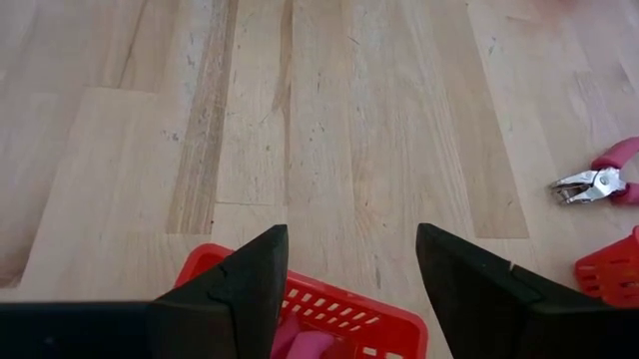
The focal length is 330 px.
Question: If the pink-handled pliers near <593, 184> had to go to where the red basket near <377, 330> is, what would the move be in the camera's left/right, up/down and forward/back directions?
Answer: Left 194 millimeters / down 71 millimeters / back 101 millimeters.

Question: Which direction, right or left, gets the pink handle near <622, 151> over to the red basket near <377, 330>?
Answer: Left.

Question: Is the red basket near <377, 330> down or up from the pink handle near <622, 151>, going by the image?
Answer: Down.

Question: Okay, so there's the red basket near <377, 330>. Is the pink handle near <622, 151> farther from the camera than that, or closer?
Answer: Farther.

